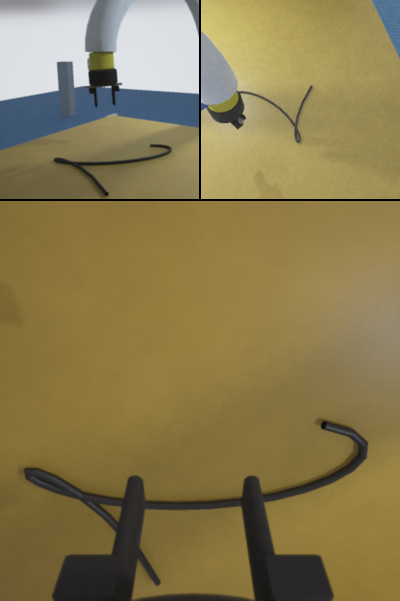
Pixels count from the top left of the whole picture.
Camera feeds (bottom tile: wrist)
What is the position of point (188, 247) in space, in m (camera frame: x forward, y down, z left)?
(0.172, -0.082, 0.006)

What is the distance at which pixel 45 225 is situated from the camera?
0.532 ft

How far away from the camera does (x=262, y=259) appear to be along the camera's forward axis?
177mm

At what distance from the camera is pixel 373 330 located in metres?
0.205

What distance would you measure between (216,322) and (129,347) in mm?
56

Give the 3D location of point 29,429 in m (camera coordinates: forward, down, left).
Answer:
(0.234, 0.021, 0.124)

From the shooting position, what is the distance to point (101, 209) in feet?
0.524

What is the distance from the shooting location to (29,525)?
0.296 meters

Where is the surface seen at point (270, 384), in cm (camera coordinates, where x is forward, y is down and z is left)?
(22.3, -1.1, -4.8)

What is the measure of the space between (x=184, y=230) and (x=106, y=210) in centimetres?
4.0

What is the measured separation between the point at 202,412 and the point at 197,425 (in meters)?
0.012

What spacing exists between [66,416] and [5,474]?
84 mm

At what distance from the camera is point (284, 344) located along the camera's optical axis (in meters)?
0.207

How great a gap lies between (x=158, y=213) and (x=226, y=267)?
44 mm

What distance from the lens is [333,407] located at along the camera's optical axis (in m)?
0.237

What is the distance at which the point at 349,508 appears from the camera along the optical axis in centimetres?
30.6

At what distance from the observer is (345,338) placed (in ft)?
0.678
